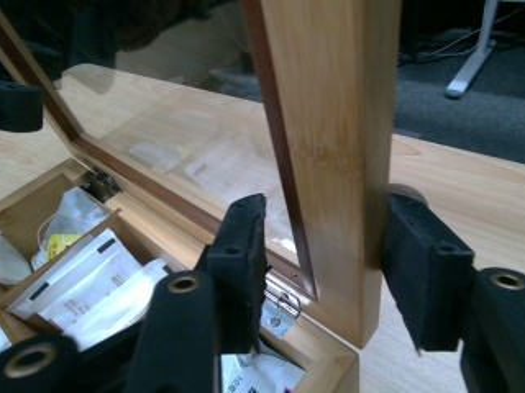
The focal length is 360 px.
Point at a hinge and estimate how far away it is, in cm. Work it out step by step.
Pixel: (283, 303)
Opposite edges: (266, 328), (287, 293)
Apparent span = √((287 - 266)² + (328 - 293)²) = 41 px
Actual span ≈ 1.7 cm
Depth = focal length × actual span / apparent span = 360 × 1.7 / 41 = 14.9 cm
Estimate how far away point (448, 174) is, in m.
0.286
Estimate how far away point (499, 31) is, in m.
1.691
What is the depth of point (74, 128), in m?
0.232
